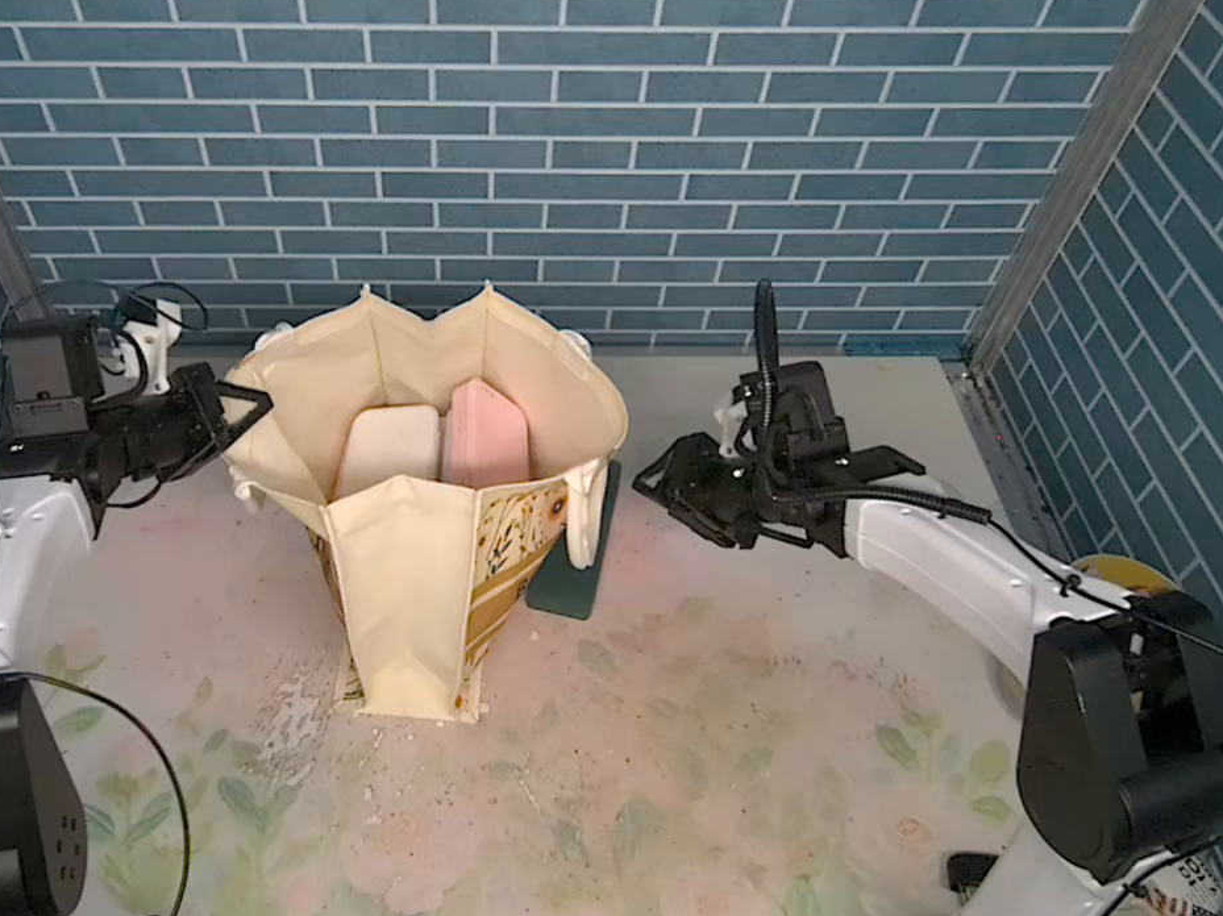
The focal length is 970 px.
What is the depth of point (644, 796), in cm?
88.3
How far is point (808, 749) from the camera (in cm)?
91.0
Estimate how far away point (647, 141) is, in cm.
103.8
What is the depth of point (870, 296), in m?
1.22
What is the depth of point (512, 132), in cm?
102.9
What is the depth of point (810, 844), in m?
0.86
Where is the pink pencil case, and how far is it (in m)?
(486, 432), 0.929 m
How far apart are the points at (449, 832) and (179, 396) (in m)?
0.45
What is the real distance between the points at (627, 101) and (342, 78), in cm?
29.3
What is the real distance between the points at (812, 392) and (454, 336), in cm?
31.0
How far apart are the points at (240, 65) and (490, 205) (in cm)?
30.4
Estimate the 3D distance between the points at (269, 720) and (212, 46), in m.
0.66
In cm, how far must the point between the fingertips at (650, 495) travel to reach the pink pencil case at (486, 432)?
16.9
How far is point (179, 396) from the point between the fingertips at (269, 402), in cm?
10.5
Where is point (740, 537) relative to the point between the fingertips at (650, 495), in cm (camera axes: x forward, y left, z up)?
-7.9, -6.5, -3.2
